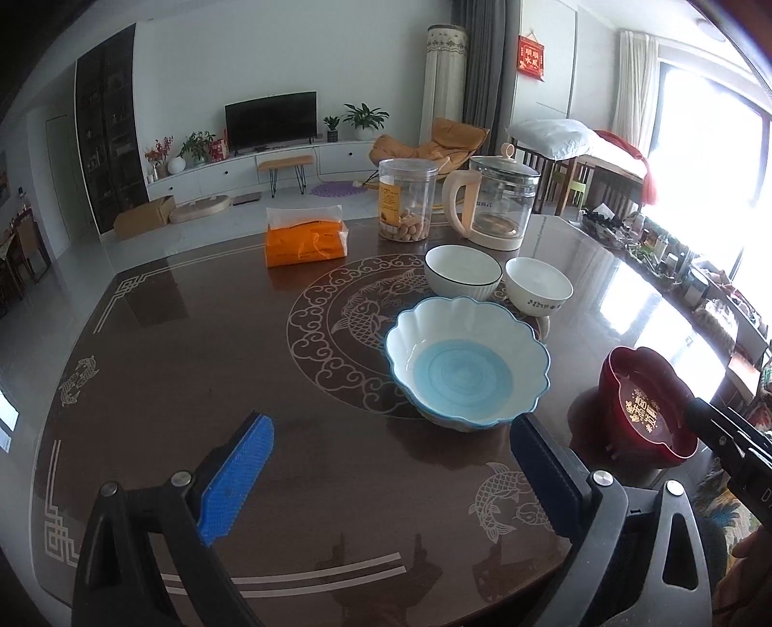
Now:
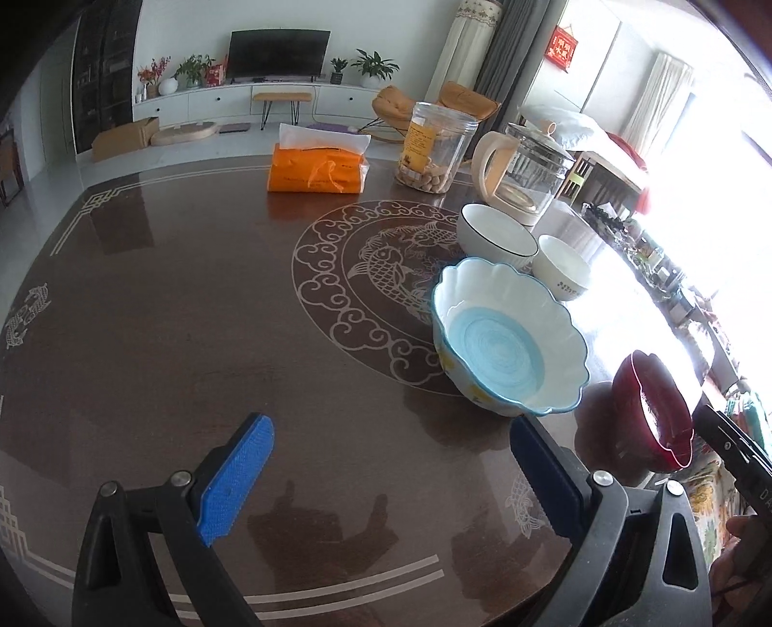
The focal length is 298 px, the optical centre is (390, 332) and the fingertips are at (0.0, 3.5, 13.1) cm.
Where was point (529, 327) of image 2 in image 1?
[497, 349]
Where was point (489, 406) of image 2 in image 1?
[445, 425]
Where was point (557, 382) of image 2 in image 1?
[522, 394]
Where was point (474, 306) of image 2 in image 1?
[439, 340]
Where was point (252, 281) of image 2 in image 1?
[256, 344]
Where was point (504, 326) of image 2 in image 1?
[472, 352]
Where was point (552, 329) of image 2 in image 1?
[517, 347]
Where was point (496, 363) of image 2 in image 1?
[458, 387]
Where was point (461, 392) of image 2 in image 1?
[422, 415]
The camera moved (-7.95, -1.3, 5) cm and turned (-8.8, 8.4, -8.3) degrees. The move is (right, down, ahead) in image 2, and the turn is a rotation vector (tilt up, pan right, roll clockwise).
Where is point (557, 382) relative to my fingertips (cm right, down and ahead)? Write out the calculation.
In image 1: (522, 394)
Lens distortion: too large to triangulate
Depth ≈ 26.0 cm
Right of the camera ≈ 16.6 cm
Down from the camera ≈ 5.0 cm
Offset = (right, down, depth) − fingertips = (16.6, 5.0, 26.0) − (0.0, 3.5, 13.1) = (16.6, 1.5, 12.9) cm
Is that point where the fingertips would close? no
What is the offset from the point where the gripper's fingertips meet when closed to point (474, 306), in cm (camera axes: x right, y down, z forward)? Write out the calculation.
In image 1: (439, 340)
Lens distortion: small
Without the rotation = (439, 340) rotated by (8.8, -8.4, 8.3) degrees = (397, 298)
Disparity in x = 397 − 474 = -77 px
Pixels from centre = 397 − 390 = 7 px
Depth = (focal length × move right − pixels from centre × move ahead) ÷ disparity = (298 × (-7.95) − 7 × 5) ÷ (-77) = (-2369.1 − 35) ÷ (-77) = -2404.1 ÷ (-77) = 31.2 cm
Right of the camera ≈ 9.0 cm
Down from the camera ≈ -2.8 cm
Offset = (right, down, depth) − fingertips = (9.0, -2.8, 31.2) − (0.0, 3.5, 13.1) = (9.0, -6.3, 18.1) cm
Is that point where the fingertips would close? no
